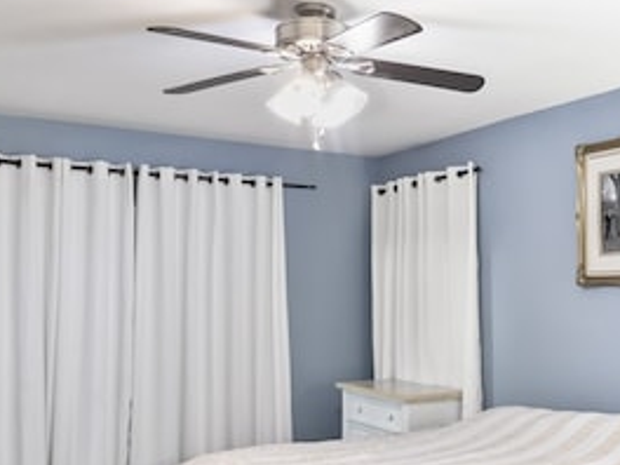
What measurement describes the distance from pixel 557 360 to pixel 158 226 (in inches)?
103

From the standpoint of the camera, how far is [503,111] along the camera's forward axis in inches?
170

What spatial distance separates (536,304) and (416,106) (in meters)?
1.31

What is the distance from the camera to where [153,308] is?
4993 mm

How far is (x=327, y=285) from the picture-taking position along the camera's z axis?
5.61m

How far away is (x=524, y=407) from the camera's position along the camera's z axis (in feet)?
13.2

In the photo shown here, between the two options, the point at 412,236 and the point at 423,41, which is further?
the point at 412,236

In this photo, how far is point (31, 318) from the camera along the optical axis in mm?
4729

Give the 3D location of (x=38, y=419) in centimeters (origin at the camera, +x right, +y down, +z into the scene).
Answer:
(-153, 110, 467)

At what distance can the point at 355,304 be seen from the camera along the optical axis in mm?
5722

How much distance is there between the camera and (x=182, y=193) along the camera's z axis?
512 centimetres

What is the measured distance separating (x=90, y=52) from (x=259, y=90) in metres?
0.86

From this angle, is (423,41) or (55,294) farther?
(55,294)

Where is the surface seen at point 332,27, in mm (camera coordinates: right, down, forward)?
(96, -708, 2772)

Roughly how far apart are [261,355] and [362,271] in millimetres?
1062

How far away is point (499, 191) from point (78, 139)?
2553 millimetres

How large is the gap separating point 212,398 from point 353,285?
4.43 ft

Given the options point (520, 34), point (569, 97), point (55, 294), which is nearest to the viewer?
point (520, 34)

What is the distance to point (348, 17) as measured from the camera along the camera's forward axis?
9.48 ft

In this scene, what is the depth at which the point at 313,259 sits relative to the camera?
18.3 ft

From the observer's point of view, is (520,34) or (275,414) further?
(275,414)

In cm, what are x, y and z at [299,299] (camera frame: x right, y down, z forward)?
(-5, 49, 551)

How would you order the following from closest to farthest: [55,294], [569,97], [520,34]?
[520,34] < [569,97] < [55,294]
